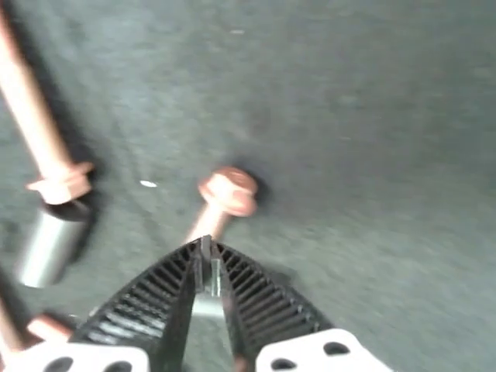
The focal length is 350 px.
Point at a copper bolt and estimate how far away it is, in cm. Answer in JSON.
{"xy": [228, 193], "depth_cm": 13.2}
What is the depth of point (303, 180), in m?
0.138
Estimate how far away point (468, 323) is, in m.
0.163
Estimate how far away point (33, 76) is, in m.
0.125
